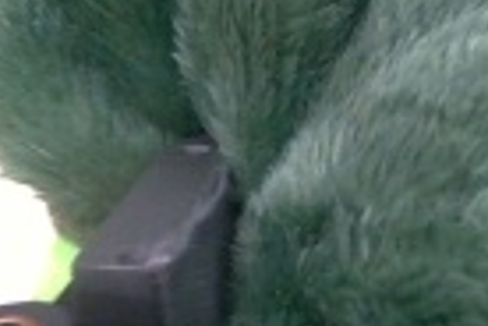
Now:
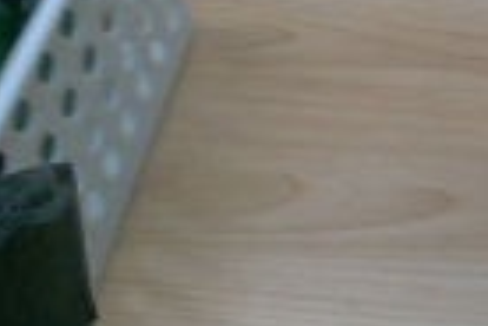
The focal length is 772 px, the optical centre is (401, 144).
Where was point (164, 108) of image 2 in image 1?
out of view
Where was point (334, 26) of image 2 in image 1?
out of view
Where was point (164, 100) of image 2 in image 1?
out of view
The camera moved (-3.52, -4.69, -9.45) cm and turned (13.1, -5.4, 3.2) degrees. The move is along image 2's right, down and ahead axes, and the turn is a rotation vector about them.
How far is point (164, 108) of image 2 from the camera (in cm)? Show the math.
Match in image 1: out of view, so can't triangulate
Estimated depth ~ 26.8 cm
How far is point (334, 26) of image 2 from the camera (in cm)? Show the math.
Match in image 1: out of view, so can't triangulate
Estimated depth ~ 28.8 cm
